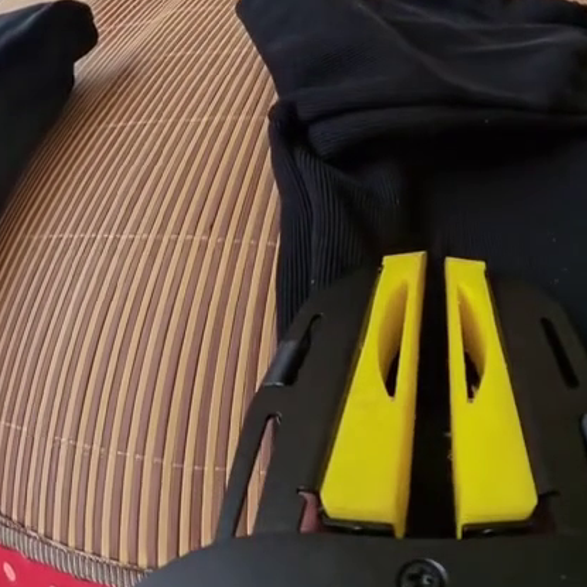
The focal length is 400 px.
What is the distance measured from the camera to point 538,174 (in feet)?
0.756

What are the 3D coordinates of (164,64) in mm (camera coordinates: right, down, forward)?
(-145, -220, 367)

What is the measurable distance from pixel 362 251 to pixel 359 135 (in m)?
0.078

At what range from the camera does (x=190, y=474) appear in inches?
7.42

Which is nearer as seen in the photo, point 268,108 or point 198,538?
point 198,538

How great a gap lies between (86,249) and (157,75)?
0.654 feet

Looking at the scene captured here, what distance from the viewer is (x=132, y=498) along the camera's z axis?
0.610 feet

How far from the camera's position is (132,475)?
0.627 ft

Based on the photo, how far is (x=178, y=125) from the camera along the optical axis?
12.32 inches

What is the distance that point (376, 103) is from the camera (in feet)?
0.778

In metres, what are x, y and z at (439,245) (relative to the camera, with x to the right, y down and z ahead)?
(0.084, -0.028, 0.221)

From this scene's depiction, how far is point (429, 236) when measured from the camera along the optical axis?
225mm

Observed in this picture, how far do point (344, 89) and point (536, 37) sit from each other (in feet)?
0.777

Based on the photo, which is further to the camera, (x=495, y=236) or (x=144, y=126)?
(x=144, y=126)

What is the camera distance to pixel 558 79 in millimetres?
244

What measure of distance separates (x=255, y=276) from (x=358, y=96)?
132mm

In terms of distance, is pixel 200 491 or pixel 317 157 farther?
pixel 317 157

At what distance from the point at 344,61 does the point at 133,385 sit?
243 mm

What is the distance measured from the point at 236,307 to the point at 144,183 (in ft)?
0.421

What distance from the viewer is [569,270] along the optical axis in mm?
197

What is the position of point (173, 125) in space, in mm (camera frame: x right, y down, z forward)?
(-105, -131, 313)
